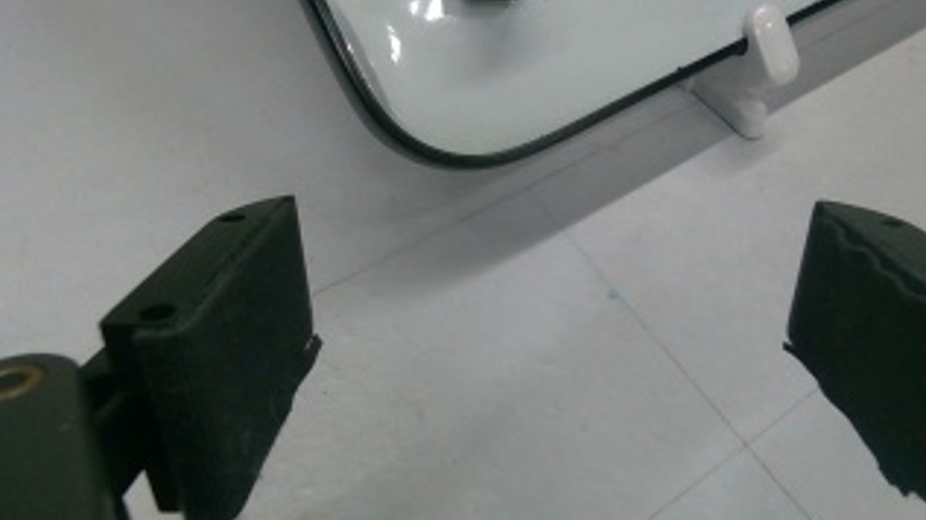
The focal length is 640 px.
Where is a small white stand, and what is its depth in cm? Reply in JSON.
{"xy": [731, 86], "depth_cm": 19.4}
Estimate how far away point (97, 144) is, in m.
0.187
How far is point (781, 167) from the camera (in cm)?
19.7
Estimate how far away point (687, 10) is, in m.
0.169
